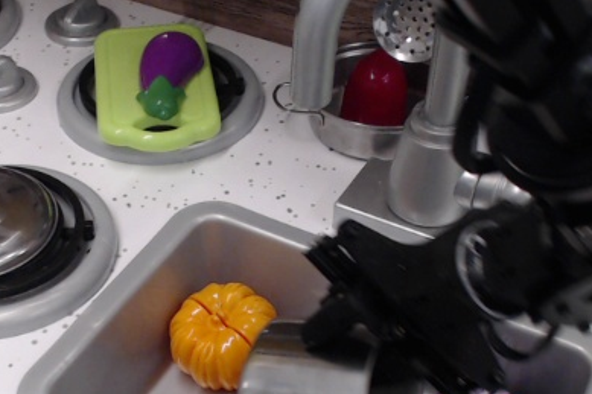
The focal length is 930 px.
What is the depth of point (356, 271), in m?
0.407
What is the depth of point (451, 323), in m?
0.376
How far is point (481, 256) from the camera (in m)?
0.352
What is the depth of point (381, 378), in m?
0.422
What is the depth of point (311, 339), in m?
0.434
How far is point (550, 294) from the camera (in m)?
0.325
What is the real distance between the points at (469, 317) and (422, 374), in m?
0.047
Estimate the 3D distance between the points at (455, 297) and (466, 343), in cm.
4.3
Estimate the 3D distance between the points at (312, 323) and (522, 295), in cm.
10.8
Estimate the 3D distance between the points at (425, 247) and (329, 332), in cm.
5.7
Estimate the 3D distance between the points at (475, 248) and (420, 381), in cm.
7.7
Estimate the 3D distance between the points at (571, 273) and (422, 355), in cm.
9.7
